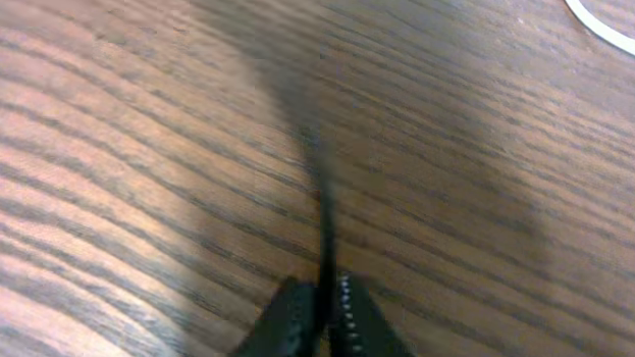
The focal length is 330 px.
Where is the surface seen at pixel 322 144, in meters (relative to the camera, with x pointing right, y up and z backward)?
(0.002, 0.011, -0.110)

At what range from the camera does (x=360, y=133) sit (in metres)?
0.11

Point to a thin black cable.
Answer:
(322,198)

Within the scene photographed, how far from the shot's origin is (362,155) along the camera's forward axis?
0.11 metres

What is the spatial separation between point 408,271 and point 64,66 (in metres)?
0.13

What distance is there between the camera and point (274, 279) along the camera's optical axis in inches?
4.00

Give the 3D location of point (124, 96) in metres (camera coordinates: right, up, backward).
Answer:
(-0.065, 0.028, -0.113)

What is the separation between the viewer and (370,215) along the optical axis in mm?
106

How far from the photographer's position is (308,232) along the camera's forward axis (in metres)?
0.10

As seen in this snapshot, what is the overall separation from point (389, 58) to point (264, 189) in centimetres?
6.3

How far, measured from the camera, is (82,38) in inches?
4.59

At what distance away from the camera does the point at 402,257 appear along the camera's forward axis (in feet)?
0.34

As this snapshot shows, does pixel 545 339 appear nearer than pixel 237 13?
Yes

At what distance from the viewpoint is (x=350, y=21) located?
0.12 m

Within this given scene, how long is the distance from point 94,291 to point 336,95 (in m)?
0.10

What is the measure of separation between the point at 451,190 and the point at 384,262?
1.27 inches
